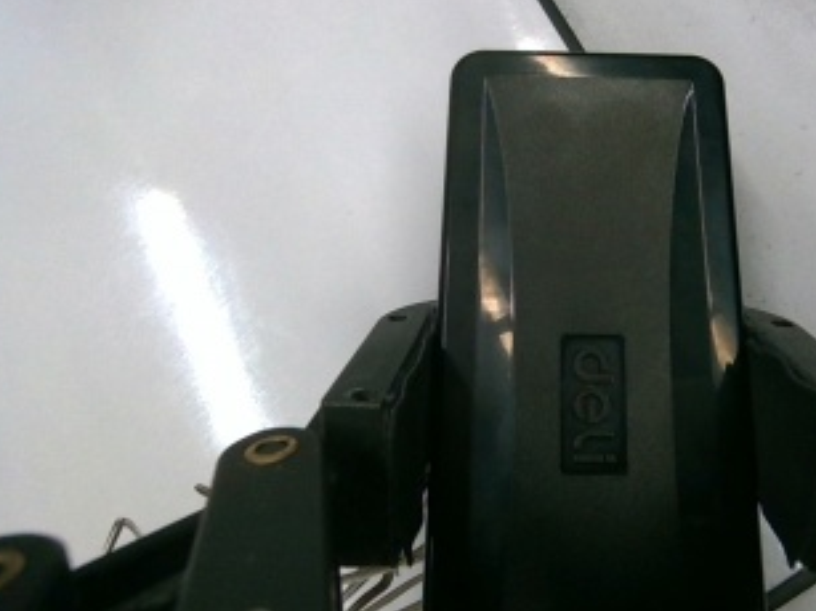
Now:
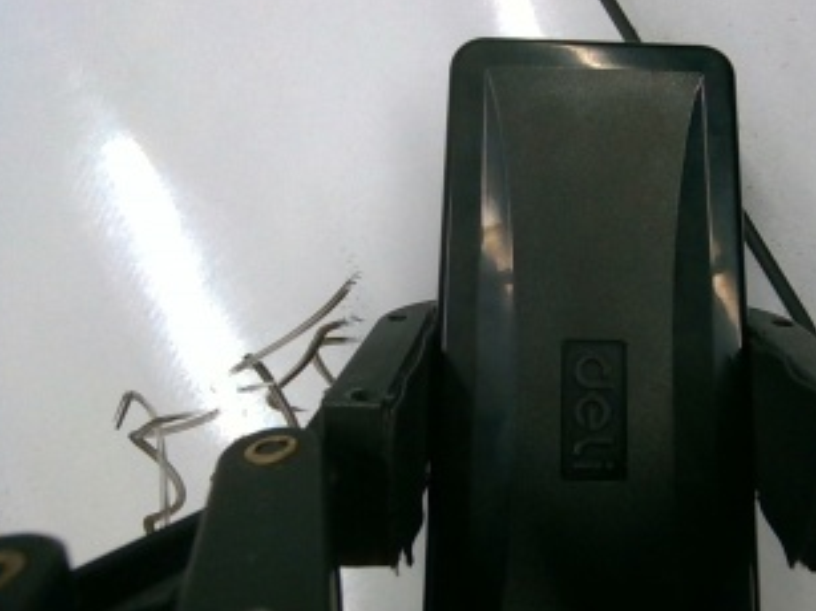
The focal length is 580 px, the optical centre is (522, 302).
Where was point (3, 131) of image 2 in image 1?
[17, 245]
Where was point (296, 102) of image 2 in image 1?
[302, 215]
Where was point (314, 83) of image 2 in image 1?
[322, 196]
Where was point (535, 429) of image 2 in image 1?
moved
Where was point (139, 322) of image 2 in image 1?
[137, 442]
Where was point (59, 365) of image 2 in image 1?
[54, 486]
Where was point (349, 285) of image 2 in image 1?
hidden
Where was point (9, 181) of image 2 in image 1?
[18, 296]
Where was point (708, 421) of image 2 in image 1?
moved
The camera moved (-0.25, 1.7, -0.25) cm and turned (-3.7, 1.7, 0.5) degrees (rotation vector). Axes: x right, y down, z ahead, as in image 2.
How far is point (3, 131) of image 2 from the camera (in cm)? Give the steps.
In image 1: (17, 245)
Lens distortion: small
With the camera's turn undone = (17, 245) rotated by (3.7, -1.7, -0.5) degrees = (-19, 209)
Disparity in y = 209 - 131 = 78 px
Pixels from centre = 209 - 302 = -93 px
Depth = (focal length · move down - pixels from centre · move ahead) / disparity = (580 · 1.7 - (-93) · (-0.25)) / 78 = (986 - 23.25) / 78 = 962.75 / 78 = 12.3 cm
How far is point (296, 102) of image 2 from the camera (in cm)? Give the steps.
In image 1: (302, 215)
Lens distortion: small
With the camera's turn undone = (302, 215) rotated by (3.7, -1.7, -0.5) degrees = (278, 177)
Disparity in y = 177 - 102 = 75 px
Pixels from centre = 177 - 302 = -125 px
Depth = (focal length · move down - pixels from centre · move ahead) / disparity = (580 · 1.7 - (-125) · (-0.25)) / 75 = (986 - 31.25) / 75 = 954.75 / 75 = 12.7 cm
